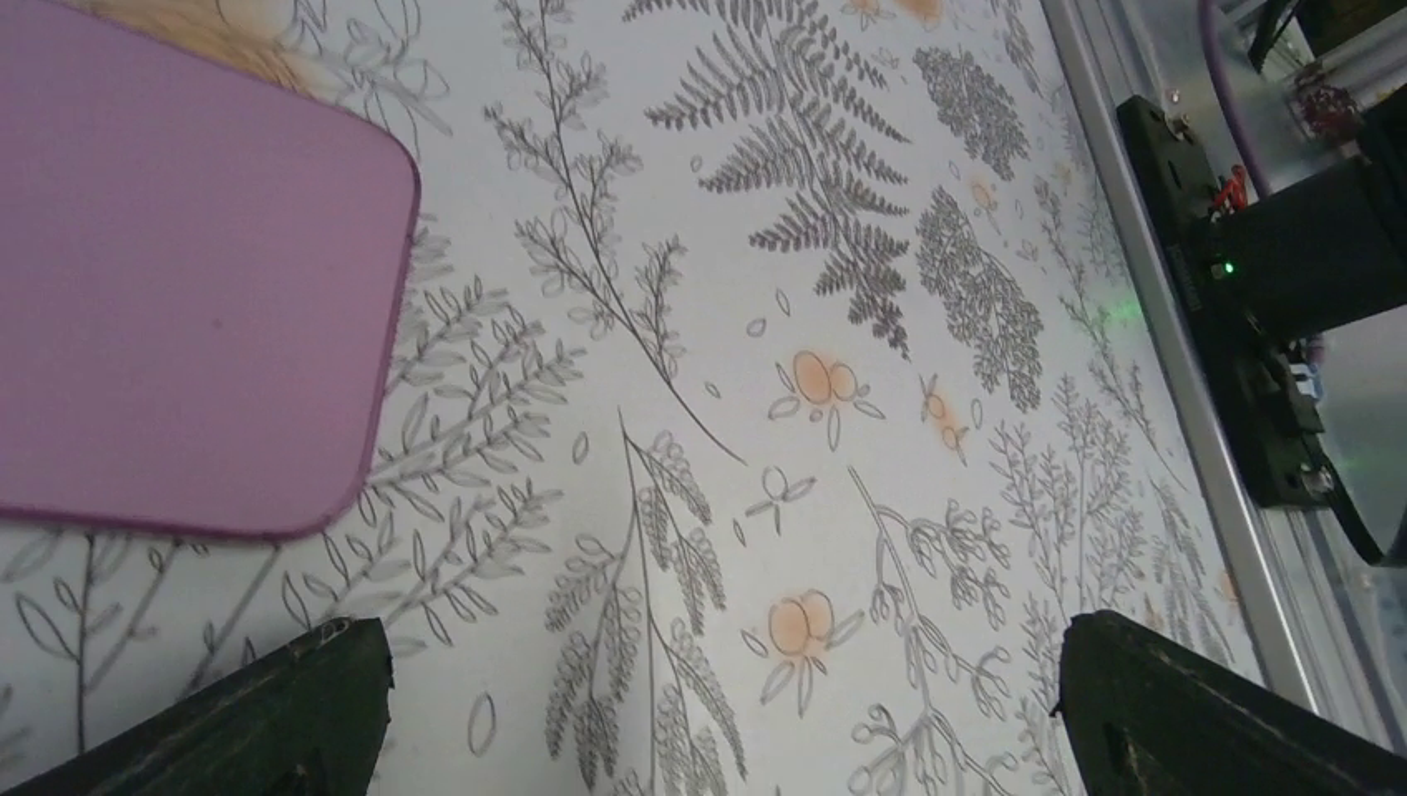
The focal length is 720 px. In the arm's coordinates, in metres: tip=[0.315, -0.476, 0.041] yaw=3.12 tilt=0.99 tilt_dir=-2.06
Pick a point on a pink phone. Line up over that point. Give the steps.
Pink phone: at (213, 199)
Going straight down, the gripper lands at: (614, 666)
Error right in the image ≈ -0.072 m
Error up in the image ≈ 0.064 m
Image right, in the arm's axes = (cos(yaw), sin(yaw)) = (cos(3.12), sin(3.12)) = (-1.000, 0.022)
Image up, in the arm's axes = (-sin(yaw), cos(yaw)) = (-0.022, -1.000)
Move = error right · image right + error up · image up = -0.072 · (-1.000, 0.022) + 0.064 · (-0.022, -1.000) = (0.071, -0.066) m
Goal = tip + move = (0.315, -0.476) + (0.071, -0.066) = (0.386, -0.542) m
Length of the move = √(0.071² + (-0.066)²) = 0.097 m
Lined up before the move (within 0.02 m)? 0.097 ≥ 0.02, so no
